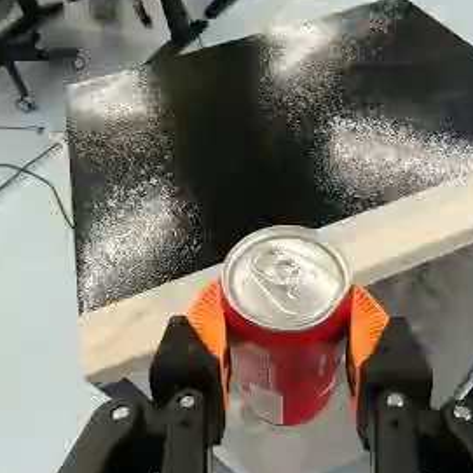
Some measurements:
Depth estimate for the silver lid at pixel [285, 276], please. 6.8 inches.
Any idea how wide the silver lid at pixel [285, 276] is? 2.0 inches.
